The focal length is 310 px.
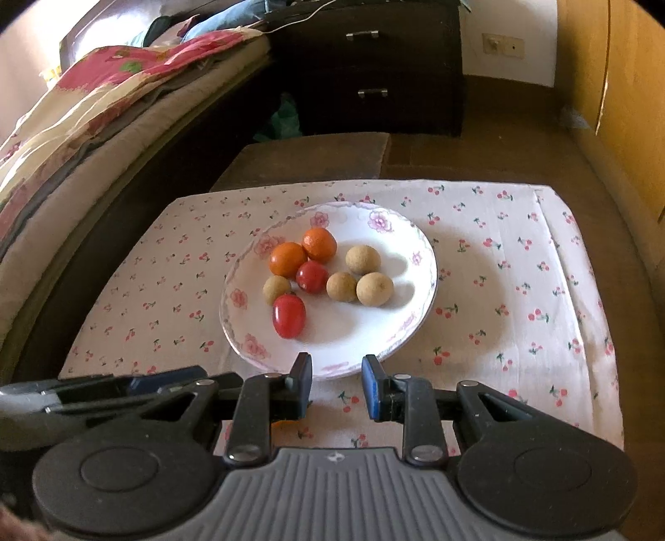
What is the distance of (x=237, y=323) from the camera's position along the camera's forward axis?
0.254m

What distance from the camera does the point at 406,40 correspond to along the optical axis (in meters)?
0.654

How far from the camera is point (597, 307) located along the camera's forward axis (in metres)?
0.205

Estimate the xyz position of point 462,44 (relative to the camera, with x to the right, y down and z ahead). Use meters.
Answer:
(0.510, -0.977, 0.875)

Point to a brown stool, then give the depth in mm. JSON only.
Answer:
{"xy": [307, 158], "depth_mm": 457}

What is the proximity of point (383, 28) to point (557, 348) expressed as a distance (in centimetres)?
89.7

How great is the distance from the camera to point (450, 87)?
0.743 metres

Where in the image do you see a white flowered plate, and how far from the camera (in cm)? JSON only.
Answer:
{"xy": [353, 328], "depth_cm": 25.1}

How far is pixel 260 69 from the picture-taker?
718mm

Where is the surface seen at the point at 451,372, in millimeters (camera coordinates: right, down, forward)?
(86, 62, 214)

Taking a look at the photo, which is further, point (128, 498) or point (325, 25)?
point (325, 25)

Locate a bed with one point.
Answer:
(83,124)

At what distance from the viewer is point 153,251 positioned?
386 millimetres

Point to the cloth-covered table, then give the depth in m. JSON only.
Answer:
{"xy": [519, 291], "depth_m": 0.239}

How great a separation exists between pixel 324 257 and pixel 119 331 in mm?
265

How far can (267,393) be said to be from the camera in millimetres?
85

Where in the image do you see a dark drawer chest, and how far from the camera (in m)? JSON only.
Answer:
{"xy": [374, 62], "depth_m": 0.738}

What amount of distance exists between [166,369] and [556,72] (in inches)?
60.70

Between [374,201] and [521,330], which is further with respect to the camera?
[374,201]

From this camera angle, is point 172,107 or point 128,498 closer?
point 128,498

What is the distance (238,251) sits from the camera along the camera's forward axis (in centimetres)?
35.1

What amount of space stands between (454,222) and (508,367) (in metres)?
0.164
